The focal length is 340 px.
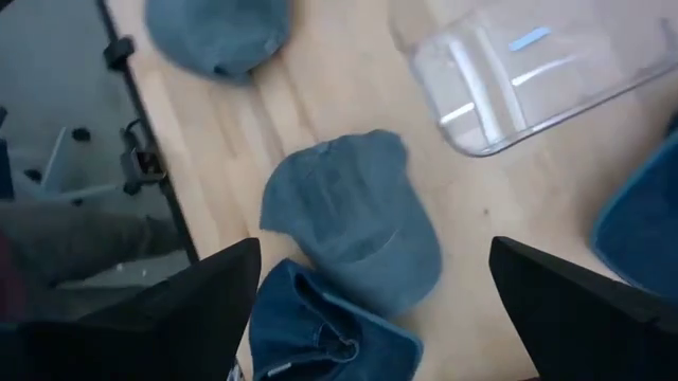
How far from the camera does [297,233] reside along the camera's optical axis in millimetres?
400

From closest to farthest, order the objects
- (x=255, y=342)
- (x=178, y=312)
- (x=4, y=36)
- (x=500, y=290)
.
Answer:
(x=178, y=312), (x=500, y=290), (x=255, y=342), (x=4, y=36)

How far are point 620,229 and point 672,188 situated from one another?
2.31 inches

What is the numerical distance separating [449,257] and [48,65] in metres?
2.050

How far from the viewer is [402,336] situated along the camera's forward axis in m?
0.364

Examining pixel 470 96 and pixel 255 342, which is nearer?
pixel 470 96

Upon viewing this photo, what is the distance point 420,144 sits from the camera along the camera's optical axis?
399mm

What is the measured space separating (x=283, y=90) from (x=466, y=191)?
26.3cm

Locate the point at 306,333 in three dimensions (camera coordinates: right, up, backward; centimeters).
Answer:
(-4.0, -16.9, -40.6)

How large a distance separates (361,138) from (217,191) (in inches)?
9.00

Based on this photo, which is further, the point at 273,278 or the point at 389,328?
the point at 273,278

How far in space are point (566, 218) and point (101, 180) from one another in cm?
175.2

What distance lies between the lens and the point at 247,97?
0.465 m

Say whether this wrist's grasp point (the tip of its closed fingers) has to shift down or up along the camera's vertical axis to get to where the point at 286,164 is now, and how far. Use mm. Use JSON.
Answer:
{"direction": "up", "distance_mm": 51}

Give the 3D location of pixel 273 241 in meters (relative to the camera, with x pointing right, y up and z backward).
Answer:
(-0.090, -0.067, -0.459)

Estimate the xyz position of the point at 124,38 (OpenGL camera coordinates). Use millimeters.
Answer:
(-327, 233, -511)

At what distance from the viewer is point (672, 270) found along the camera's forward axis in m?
0.332

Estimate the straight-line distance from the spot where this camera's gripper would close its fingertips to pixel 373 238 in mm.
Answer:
254

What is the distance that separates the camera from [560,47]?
1.160ft

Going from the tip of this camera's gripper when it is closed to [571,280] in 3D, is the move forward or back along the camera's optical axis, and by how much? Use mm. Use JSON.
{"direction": "back", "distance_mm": 36}

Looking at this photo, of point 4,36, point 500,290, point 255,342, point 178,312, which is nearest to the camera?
point 178,312

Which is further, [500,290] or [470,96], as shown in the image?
[470,96]

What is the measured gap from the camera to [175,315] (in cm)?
6.2

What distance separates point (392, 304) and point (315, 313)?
0.314 ft

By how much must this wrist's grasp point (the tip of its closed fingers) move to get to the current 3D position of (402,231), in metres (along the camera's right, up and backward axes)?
(0.054, -0.023, -0.253)

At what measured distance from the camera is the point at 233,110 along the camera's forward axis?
18.57 inches

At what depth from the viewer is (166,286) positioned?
0.236ft
